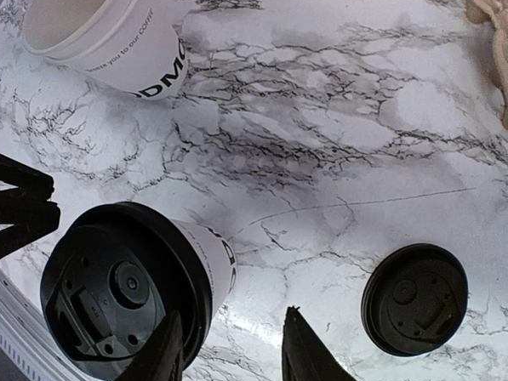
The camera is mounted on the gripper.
[INFO] the lidless white cup at column 119, row 39 left or right of hand: left
[INFO] the lidless white cup at column 119, row 39 up/down offset (gripper frame): 94 mm up
[INFO] left or right the round black plastic lid at column 416, row 292: right
